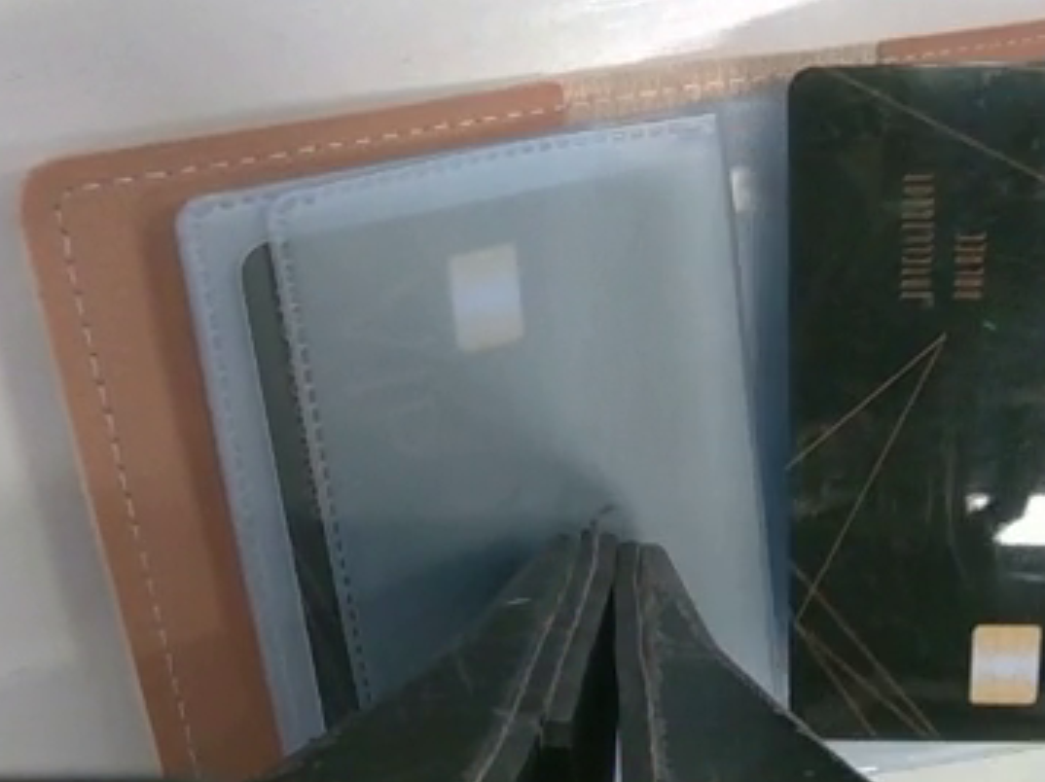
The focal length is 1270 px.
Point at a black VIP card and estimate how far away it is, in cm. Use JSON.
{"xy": [1023, 199], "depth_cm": 14.7}
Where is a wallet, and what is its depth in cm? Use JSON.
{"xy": [103, 199], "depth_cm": 12.1}
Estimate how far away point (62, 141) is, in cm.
11.9
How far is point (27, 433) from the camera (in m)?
0.12
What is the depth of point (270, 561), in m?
0.13
